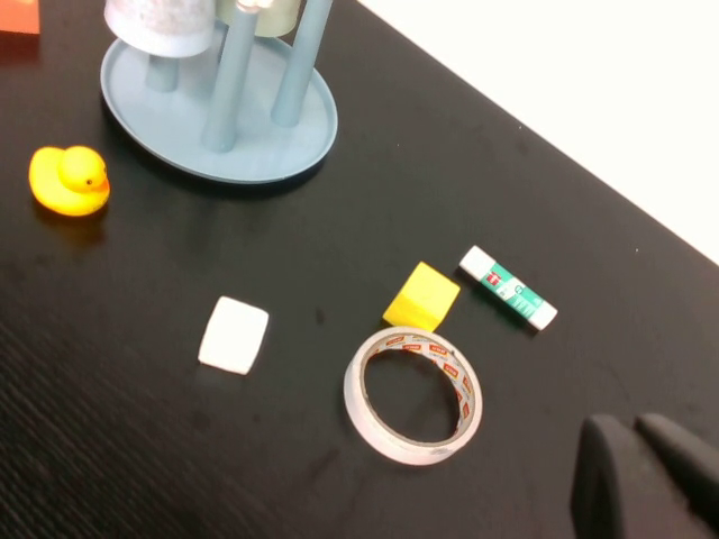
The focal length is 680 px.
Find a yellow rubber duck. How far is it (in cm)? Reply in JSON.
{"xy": [69, 179], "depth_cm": 44.4}
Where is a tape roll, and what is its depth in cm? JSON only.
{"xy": [428, 345], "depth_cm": 48.1}
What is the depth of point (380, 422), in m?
0.42
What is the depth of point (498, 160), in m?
0.65
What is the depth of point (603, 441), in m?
0.10
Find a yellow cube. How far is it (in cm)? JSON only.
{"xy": [425, 298], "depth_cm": 47.5}
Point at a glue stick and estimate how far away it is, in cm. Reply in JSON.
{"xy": [478, 263], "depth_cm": 54.3}
